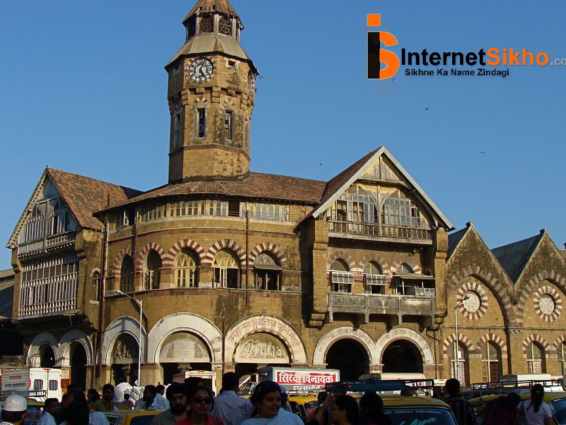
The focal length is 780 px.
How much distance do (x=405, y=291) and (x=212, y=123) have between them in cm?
1452

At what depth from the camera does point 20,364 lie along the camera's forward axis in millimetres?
47254

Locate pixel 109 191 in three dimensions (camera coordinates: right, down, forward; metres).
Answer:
(-10.58, -1.28, 47.78)

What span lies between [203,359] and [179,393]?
2973 centimetres

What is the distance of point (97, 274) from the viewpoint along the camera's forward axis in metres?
43.7

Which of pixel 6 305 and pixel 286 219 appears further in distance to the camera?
pixel 6 305

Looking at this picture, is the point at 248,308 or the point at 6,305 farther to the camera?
the point at 6,305

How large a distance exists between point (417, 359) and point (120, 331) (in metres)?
16.5

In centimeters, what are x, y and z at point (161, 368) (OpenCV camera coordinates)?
(-614, 790, 3970)

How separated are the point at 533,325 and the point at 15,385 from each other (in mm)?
30633

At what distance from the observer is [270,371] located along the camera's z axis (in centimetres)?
3415

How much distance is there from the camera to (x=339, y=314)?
41.8m

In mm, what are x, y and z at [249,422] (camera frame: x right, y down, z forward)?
(-329, 2068, 7705)

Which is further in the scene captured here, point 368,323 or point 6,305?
point 6,305

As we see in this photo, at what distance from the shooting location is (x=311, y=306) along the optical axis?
40.7 meters

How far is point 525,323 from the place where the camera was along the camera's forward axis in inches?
1917

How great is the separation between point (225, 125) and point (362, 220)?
9.79 metres

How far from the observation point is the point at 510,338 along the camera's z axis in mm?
47731

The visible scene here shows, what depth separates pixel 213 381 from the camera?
126ft

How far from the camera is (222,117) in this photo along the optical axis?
4530 centimetres

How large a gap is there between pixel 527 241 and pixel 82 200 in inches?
1128
